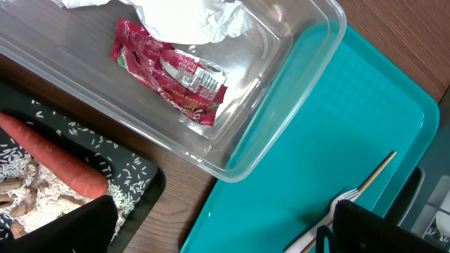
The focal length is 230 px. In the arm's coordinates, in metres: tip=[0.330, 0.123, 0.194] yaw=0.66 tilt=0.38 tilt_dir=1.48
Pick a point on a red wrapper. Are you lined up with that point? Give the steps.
Red wrapper: at (169, 70)
Spot straight below the gripper: (182, 126)
Gap right in the image ≈ -0.015 m
Gap up in the image ≈ 0.066 m
Image right, in the arm's axes = (cos(yaw), sin(yaw)) = (cos(0.66), sin(0.66)) = (0.790, 0.613)
Image up, in the arm's axes = (-sin(yaw), cos(yaw)) = (-0.613, 0.790)
Move = gap right * image right + gap up * image up = -0.015 * (0.790, 0.613) + 0.066 * (-0.613, 0.790) = (-0.052, 0.043) m
Target = tip + move = (0.330, 0.123) + (-0.052, 0.043) = (0.278, 0.166) m
Length of the move = sqrt((-0.052)^2 + 0.043^2) = 0.067 m
Lined up (within 0.02 m)? 0.067 >= 0.02, so no
